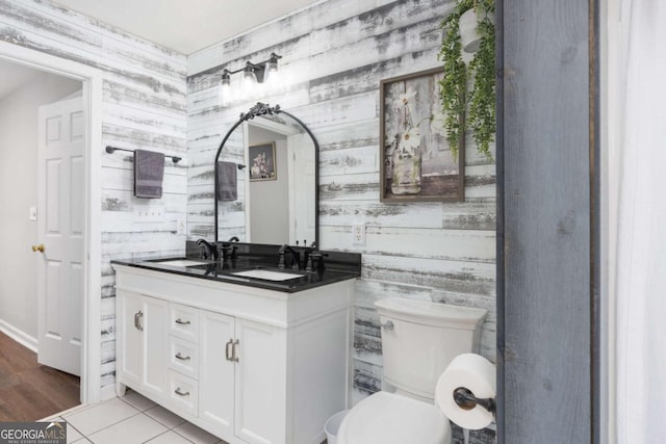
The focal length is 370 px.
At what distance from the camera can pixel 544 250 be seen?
27.0 inches

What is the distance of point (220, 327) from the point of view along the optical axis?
189 centimetres

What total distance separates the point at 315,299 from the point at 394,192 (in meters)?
0.67

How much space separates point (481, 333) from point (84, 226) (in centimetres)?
246

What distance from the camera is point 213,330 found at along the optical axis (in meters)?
1.92

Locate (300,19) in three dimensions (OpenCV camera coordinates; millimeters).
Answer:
(-202, -1249, 2297)

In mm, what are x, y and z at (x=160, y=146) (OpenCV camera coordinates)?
(-1297, -572, 2811)

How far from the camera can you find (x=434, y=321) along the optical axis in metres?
1.57

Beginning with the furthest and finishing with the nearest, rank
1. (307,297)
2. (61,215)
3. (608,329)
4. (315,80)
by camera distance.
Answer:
(61,215), (315,80), (307,297), (608,329)

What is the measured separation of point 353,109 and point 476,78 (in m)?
0.77

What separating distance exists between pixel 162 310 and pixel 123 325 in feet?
1.71

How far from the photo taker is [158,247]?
2785mm

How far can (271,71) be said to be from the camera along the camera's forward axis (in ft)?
7.66

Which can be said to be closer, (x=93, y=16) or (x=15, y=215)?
(x=93, y=16)

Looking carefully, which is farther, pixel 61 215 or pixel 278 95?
pixel 61 215

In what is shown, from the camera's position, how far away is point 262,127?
8.09 ft

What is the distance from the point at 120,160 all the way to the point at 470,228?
232 cm

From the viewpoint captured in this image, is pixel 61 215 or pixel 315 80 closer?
pixel 315 80

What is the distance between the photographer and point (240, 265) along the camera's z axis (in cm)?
241

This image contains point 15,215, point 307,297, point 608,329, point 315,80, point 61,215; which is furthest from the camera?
point 15,215

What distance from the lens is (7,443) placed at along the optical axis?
2.00 metres

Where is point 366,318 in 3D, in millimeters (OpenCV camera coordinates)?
(182, 521, 2010)

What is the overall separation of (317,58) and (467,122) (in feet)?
3.59
